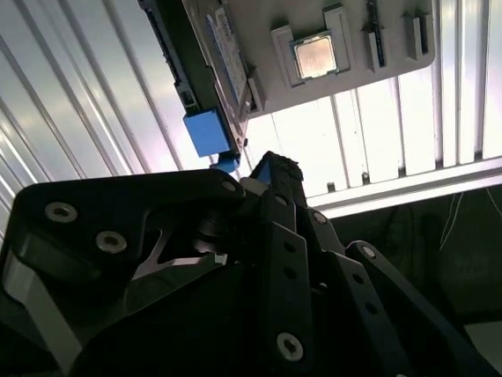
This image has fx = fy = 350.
(1) To pick up the small square silver chip, how wide is it across (meters)? Answer in JSON.
Solution: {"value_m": 0.033}
(2) From the camera, how far is the small square silver chip (meters)? Answer in JSON.
Solution: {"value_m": 0.312}
